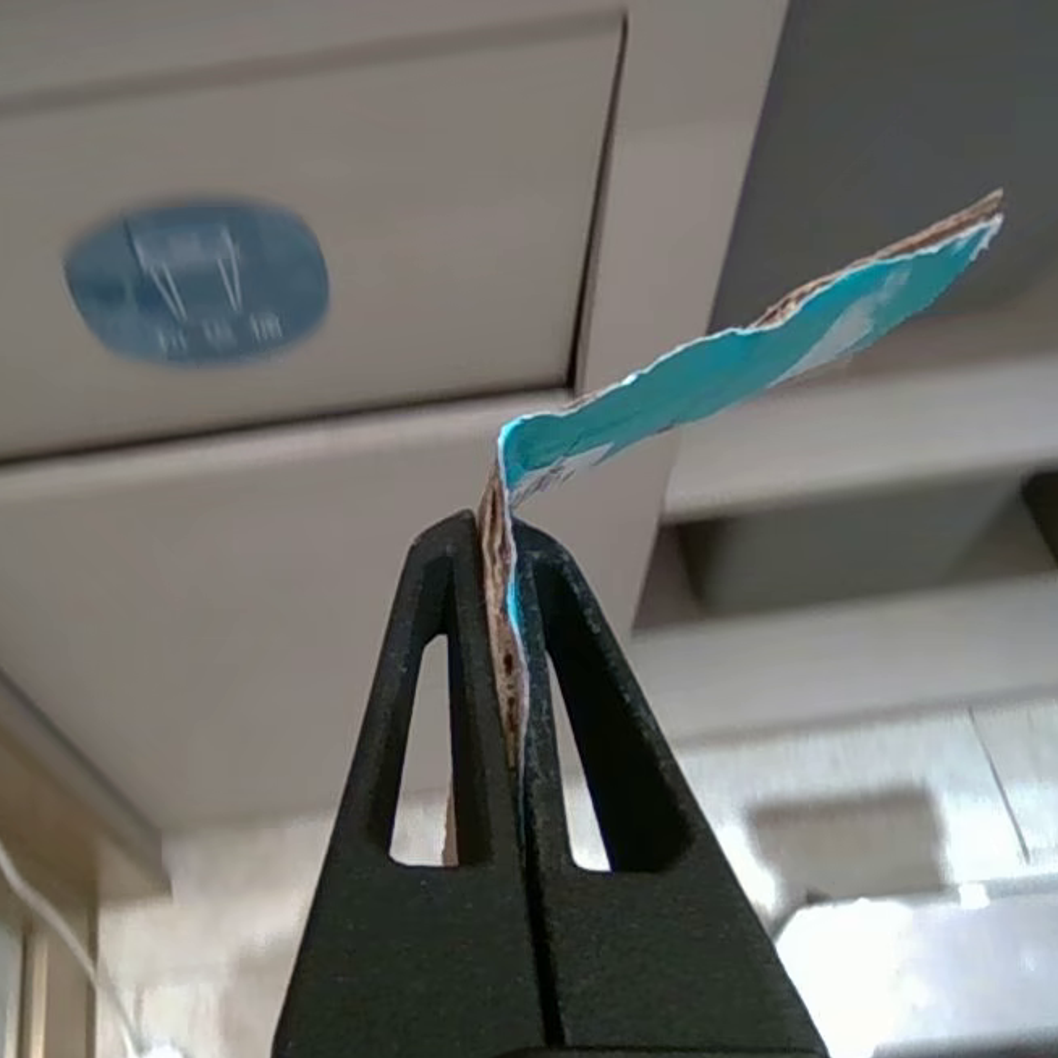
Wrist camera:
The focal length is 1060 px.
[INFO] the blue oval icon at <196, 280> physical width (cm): 9.8
